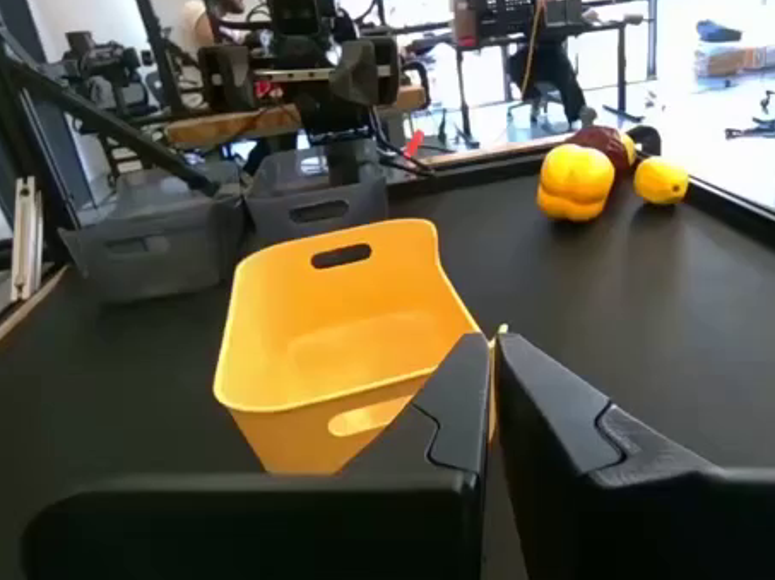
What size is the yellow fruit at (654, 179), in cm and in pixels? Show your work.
Physical span: about 5.5 cm
Endpoints: (636, 170), (684, 194)
Apparent span = sqrt((684 - 636)^2 + (194 - 170)^2) = 54 px
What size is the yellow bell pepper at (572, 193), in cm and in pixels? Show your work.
Physical span: about 7.6 cm
Endpoints: (566, 219), (584, 148)
Apparent span = sqrt((584 - 566)^2 + (219 - 148)^2) = 73 px
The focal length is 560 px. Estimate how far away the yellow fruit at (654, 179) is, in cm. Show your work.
Distance = focal length * physical span / apparent span = 560 * 5.5 / 54 = 57.0 cm
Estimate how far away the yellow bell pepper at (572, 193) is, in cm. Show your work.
Distance = focal length * physical span / apparent span = 560 * 7.6 / 73 = 58.3 cm
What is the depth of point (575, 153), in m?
0.569
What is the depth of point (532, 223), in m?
0.599
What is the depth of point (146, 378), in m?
0.417
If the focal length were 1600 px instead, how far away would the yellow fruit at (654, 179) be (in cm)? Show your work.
Distance = focal length * physical span / apparent span = 1600 * 5.5 / 54 = 163.0 cm
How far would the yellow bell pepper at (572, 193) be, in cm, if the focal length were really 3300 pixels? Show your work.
Distance = focal length * physical span / apparent span = 3300 * 7.6 / 73 = 343.6 cm
